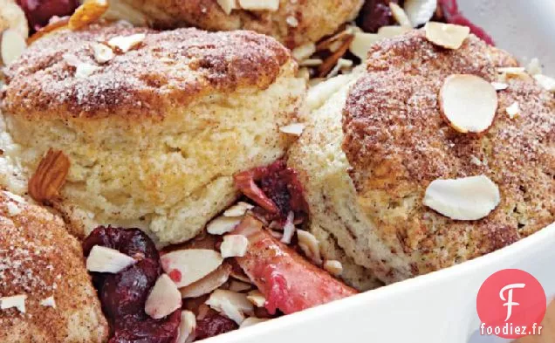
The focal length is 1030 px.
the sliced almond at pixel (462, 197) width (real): 1.0 centimetres
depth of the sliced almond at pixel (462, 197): 25.8 centimetres
